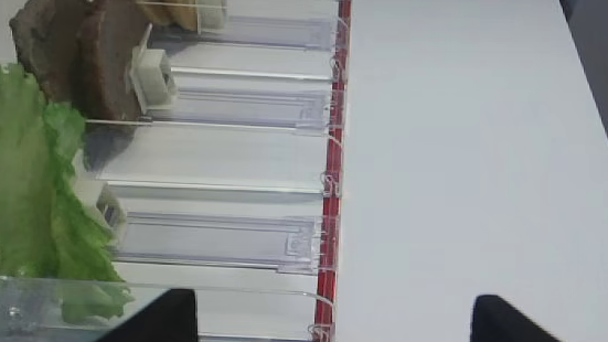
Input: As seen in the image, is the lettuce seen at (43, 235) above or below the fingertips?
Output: Above.
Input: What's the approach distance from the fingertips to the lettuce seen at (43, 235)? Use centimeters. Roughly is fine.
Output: 16 centimeters.
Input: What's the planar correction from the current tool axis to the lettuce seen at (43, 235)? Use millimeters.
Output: Left 159 millimeters, then down 53 millimeters.
